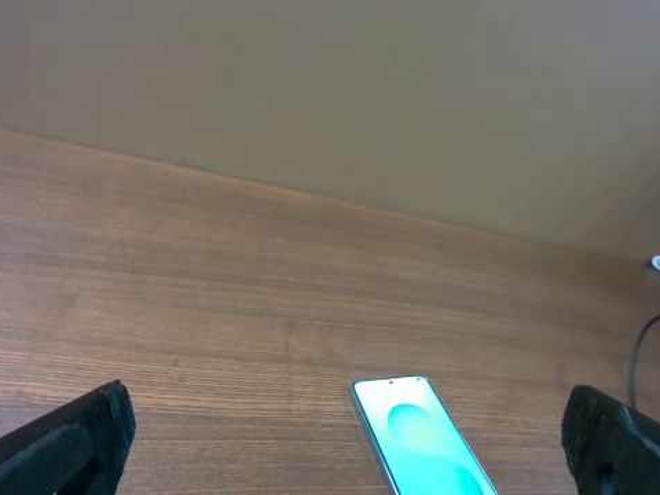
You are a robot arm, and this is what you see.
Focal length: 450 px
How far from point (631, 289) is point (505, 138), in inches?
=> 12.6
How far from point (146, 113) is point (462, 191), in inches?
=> 17.7
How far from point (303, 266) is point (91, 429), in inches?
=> 15.4
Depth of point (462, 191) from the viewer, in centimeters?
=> 67.4
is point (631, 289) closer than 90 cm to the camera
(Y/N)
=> Y
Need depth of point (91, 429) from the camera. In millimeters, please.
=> 82
